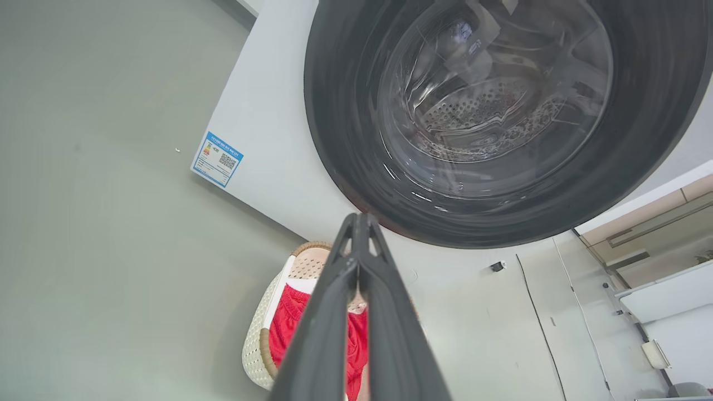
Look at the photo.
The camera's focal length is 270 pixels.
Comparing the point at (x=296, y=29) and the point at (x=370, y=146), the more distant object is the point at (x=370, y=146).
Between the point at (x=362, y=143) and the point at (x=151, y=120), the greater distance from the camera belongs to the point at (x=151, y=120).
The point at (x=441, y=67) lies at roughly 36.5 cm from the camera.
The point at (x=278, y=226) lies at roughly 63.1 cm from the camera.
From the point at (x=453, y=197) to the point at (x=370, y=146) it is 17.2 cm.
